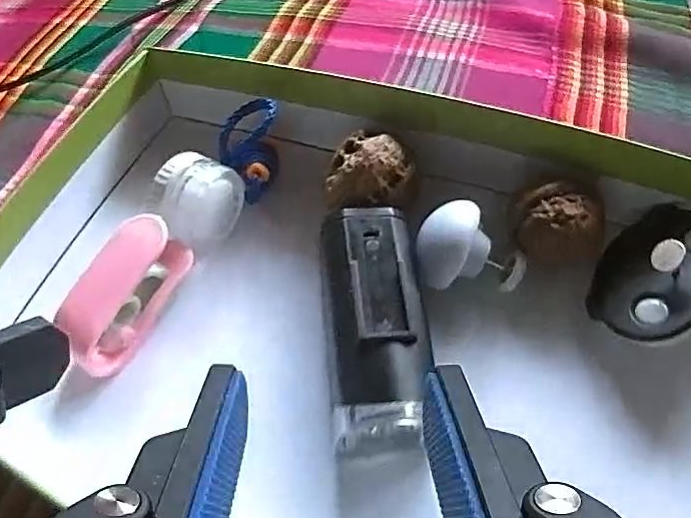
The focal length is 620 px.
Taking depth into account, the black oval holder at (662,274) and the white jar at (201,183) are 13.5cm apart.
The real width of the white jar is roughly 3.0cm.
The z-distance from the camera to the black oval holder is 15.1cm.
